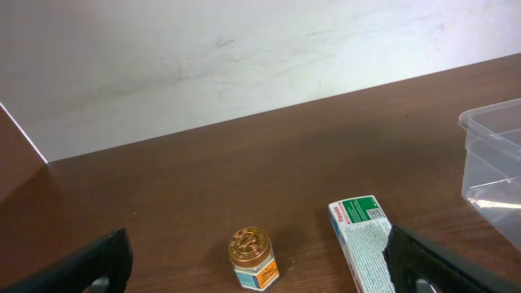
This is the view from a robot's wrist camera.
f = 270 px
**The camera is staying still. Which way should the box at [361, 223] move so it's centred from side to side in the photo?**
left

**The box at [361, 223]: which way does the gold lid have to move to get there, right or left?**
right

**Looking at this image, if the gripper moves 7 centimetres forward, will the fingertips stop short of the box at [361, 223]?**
Yes.

